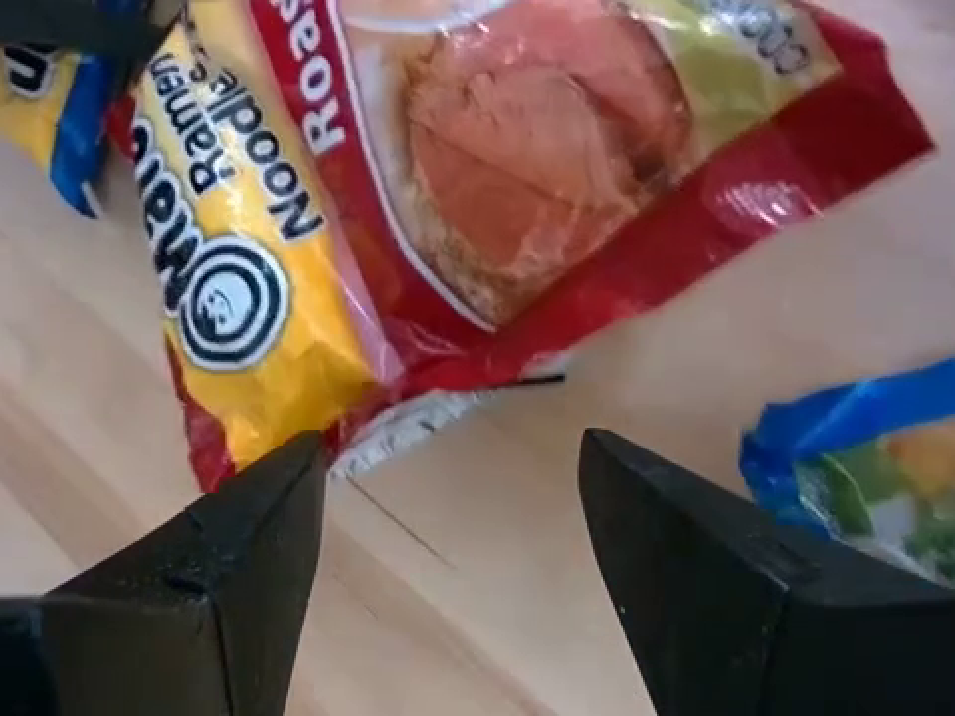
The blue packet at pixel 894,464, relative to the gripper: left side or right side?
right

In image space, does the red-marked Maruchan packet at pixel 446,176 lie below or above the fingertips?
above

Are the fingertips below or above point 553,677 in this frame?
above

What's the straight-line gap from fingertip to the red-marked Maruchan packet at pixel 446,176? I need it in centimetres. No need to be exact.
5cm

